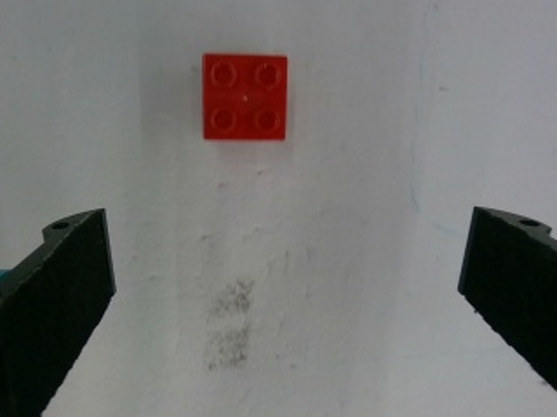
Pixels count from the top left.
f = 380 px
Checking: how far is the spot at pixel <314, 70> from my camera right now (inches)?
7.0
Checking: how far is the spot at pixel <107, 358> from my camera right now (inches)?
7.5
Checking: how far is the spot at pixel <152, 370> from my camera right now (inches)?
7.7
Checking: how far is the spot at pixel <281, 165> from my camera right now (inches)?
7.3
